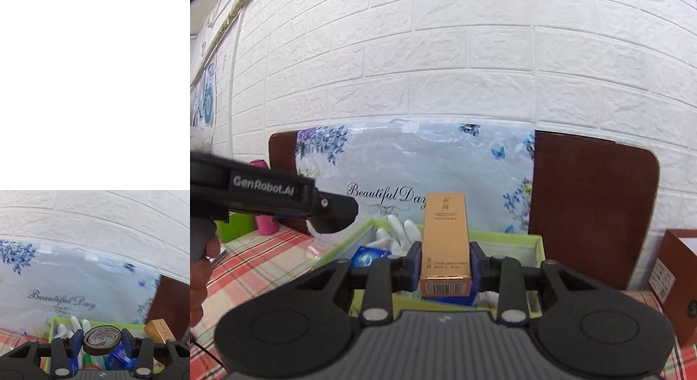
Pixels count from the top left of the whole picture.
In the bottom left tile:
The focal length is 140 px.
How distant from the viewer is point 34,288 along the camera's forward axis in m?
0.313

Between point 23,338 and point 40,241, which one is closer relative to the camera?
point 40,241

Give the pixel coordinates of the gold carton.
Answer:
(159, 330)

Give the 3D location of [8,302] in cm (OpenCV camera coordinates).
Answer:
(-23.3, 4.0, 31.6)

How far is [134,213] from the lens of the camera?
11.84 inches

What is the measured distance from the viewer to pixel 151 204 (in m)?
0.293

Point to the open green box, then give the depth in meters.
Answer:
[57,321], 0.316 meters

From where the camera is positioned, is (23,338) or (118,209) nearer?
(118,209)

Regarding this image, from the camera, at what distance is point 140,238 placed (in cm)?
32.3

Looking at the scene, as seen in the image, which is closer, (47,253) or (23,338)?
(47,253)

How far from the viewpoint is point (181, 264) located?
35.2 centimetres

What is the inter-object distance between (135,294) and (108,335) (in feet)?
0.745

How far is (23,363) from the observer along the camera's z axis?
0.059 meters

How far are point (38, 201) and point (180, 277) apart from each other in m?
0.447

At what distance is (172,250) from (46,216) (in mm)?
343

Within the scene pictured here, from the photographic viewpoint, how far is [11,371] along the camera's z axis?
0.164ft

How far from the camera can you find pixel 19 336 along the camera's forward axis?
0.331m

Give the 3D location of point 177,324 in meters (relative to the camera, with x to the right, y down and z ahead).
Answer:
(0.280, 0.129, 0.391)

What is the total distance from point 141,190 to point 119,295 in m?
0.287
